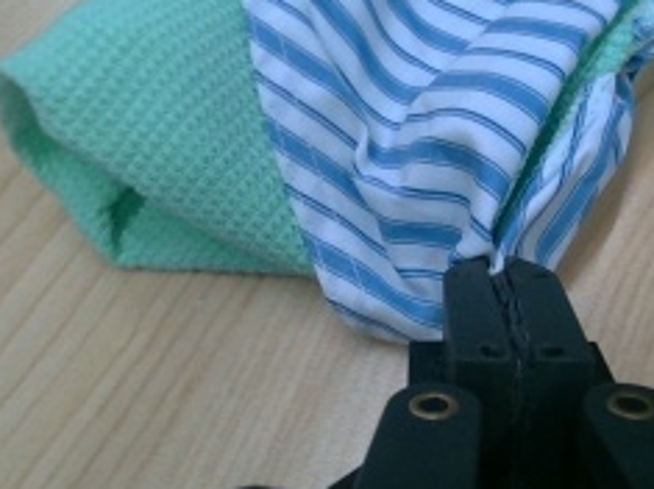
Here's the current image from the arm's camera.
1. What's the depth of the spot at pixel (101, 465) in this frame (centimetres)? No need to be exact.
From the viewpoint of this photo, the spot at pixel (101, 465) is 13 centimetres away.
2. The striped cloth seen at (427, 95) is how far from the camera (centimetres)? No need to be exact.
The distance between the camera and the striped cloth seen at (427, 95) comes out to 12 centimetres.
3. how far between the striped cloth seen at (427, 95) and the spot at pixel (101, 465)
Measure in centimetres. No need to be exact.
The distance separating the striped cloth seen at (427, 95) and the spot at pixel (101, 465) is roughly 10 centimetres.
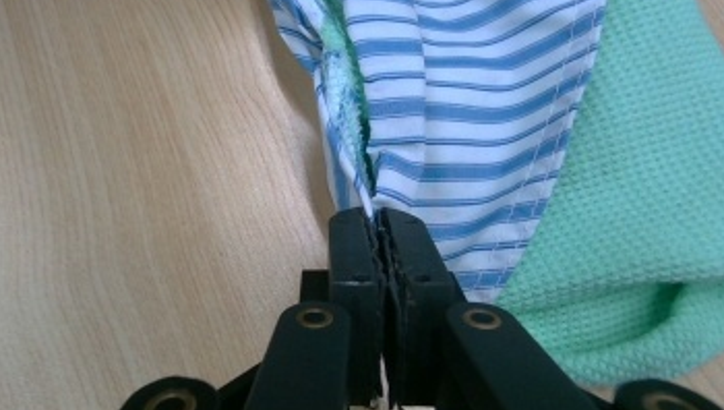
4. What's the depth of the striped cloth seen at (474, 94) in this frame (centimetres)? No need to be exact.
From the viewpoint of this photo, the striped cloth seen at (474, 94) is 12 centimetres away.
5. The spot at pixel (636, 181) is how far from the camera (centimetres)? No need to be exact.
The distance between the camera and the spot at pixel (636, 181) comes out to 13 centimetres.
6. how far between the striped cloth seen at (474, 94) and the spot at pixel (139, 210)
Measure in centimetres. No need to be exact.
The distance separating the striped cloth seen at (474, 94) and the spot at pixel (139, 210) is roughly 10 centimetres.
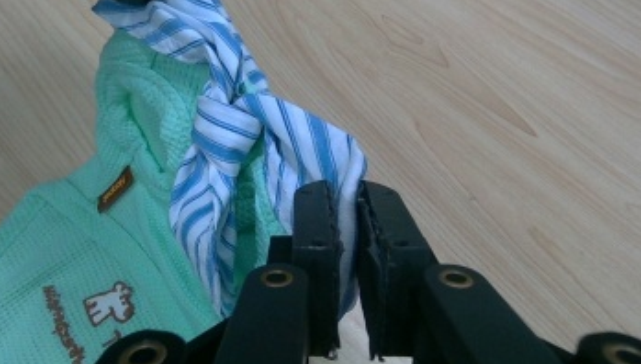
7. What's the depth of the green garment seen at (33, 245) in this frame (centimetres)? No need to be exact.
From the viewpoint of this photo, the green garment seen at (33, 245) is 21 centimetres away.
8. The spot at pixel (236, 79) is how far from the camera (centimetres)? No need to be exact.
The distance between the camera and the spot at pixel (236, 79) comes out to 10 centimetres.
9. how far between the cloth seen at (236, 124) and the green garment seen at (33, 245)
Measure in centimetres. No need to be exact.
The distance separating the cloth seen at (236, 124) and the green garment seen at (33, 245) is roughly 19 centimetres.
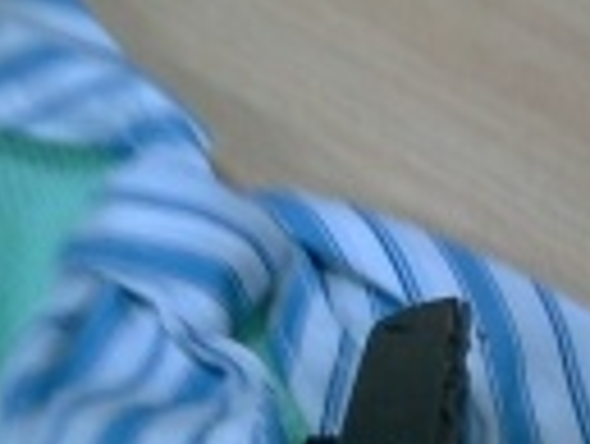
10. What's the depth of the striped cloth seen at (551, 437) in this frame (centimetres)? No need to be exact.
From the viewpoint of this photo, the striped cloth seen at (551, 437) is 9 centimetres away.
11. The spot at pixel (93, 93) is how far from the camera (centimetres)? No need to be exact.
The distance between the camera and the spot at pixel (93, 93) comes out to 14 centimetres.
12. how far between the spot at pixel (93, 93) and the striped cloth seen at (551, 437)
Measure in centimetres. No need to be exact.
The distance separating the spot at pixel (93, 93) and the striped cloth seen at (551, 437) is roughly 8 centimetres.
